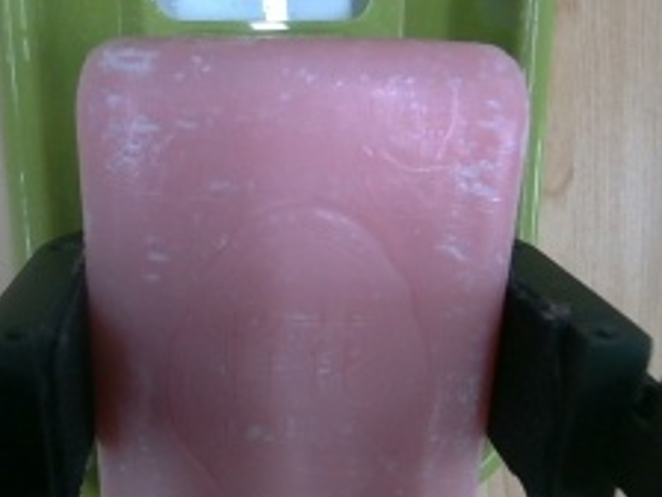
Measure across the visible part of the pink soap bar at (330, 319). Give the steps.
Real size ~ 4.2 cm
Endpoints: (93, 319), (497, 319)
Apparent size = 497 - 93 = 404 px
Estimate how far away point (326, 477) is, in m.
0.066
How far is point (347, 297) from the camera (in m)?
0.061
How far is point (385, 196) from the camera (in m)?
0.059
